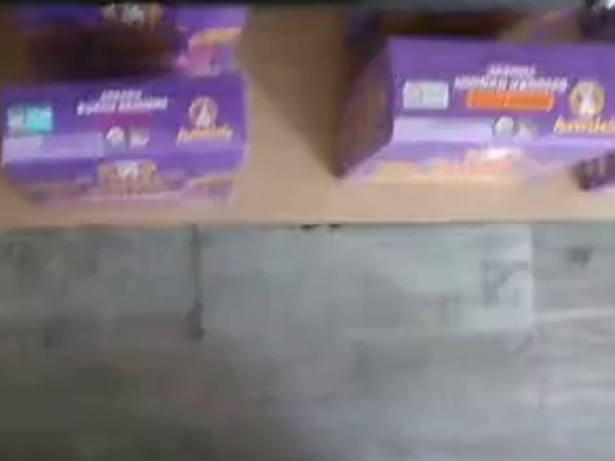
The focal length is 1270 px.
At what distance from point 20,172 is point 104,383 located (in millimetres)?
275

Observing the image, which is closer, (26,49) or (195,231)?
(26,49)

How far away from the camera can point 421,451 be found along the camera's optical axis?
0.982 metres

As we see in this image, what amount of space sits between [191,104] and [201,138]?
0.020 meters

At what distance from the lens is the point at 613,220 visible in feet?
3.340

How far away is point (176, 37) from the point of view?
79.7 centimetres

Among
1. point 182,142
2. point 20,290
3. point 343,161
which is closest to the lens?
point 182,142

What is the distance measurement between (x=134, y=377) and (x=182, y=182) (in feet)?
0.712

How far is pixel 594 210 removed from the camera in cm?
95.4

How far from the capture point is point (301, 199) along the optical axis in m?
0.918

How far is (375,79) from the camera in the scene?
777 millimetres

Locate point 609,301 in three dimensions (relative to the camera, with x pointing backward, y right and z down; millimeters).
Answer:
(-1011, 235, 55)

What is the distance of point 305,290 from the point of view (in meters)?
0.984

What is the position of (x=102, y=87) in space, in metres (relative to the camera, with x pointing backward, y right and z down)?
(-0.706, -0.114, -0.080)

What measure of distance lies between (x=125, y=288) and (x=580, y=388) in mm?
360

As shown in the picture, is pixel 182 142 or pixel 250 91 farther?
pixel 250 91

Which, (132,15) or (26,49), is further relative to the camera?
(26,49)

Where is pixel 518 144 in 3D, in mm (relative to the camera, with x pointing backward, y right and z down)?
(-739, 121, -49)

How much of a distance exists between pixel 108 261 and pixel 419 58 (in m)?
0.347

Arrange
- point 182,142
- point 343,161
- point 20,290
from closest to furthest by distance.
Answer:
point 182,142
point 343,161
point 20,290

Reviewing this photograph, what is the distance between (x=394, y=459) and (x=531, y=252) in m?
0.194

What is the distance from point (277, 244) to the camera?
3.233 feet

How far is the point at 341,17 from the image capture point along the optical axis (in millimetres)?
931
